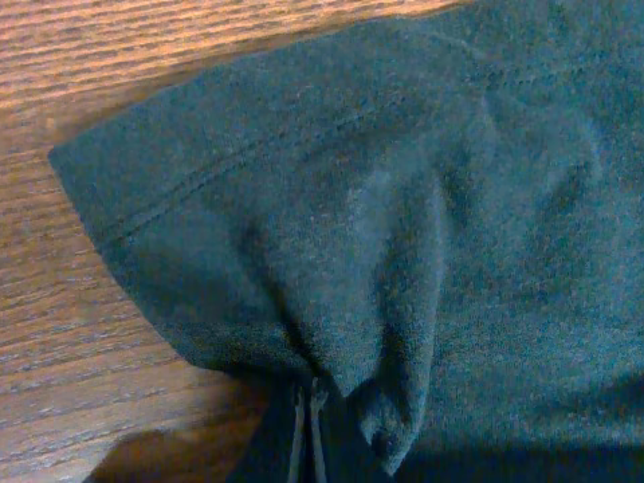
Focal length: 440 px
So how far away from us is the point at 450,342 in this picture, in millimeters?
Close to 108 mm.
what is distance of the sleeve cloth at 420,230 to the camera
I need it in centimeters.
About 10.6 cm from the camera.
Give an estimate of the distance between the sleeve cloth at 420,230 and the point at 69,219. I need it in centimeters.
Looks like 8.3 cm.
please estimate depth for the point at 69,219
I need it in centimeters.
Its depth is about 10.0 cm.
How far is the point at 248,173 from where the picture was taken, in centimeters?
I'd say 10.3 cm.
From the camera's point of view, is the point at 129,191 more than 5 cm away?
yes
